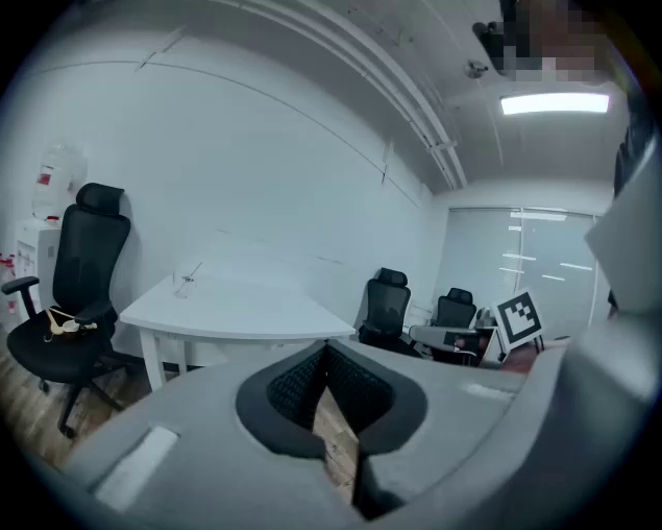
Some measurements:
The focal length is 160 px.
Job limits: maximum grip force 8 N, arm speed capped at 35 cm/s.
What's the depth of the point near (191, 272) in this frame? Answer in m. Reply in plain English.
From where the picture was taken, the point near (191, 272) is about 0.777 meters away.

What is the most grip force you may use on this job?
The maximum grip force is 8 N.

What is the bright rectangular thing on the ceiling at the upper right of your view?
A ceiling light

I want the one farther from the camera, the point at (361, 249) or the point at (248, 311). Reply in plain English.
Measured from the camera, the farther of the point at (361, 249) and the point at (248, 311) is the point at (361, 249).

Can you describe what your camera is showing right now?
It's a fisheye view of a white-walled office with a white table, several black office chairs, a water dispenser on the left, a black-and-white square marker on the right and a blurred-out face at the top right.

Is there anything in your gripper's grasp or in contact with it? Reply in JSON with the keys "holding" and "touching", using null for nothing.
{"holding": null, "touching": null}

